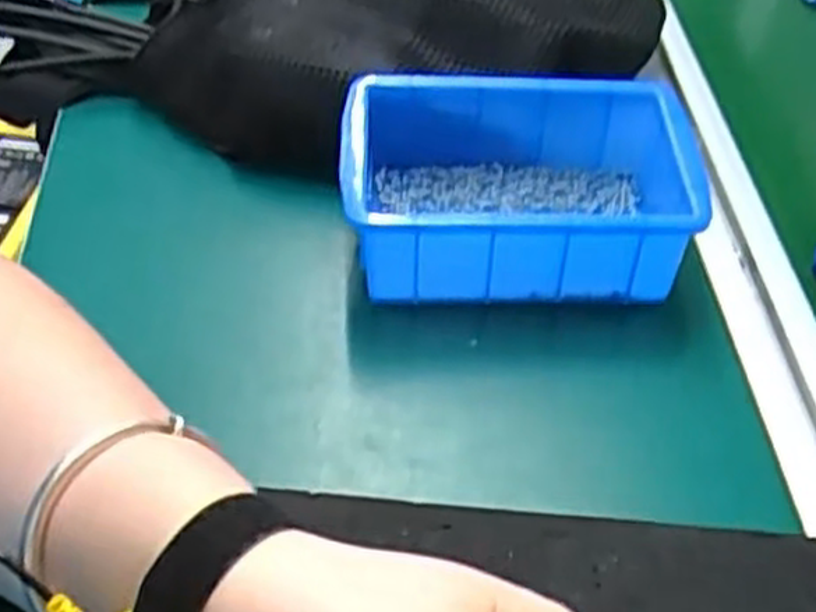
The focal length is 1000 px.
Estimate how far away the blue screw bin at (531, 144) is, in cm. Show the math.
Edges: (340, 190), (710, 190)
Physical size ≈ 16.5 cm
Size in the image = 710 - 340 = 370 px
Distance from the camera = focal length × physical size / size in the image = 1000 × 16.5 / 370 = 44.6 cm
